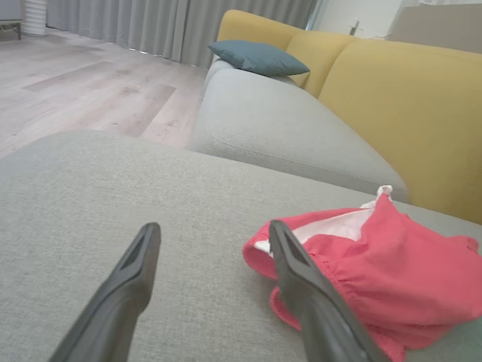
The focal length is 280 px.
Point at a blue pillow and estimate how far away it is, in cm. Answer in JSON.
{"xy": [255, 57], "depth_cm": 156.5}
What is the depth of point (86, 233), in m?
0.25
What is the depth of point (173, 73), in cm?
277.1
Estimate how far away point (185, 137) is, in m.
1.47
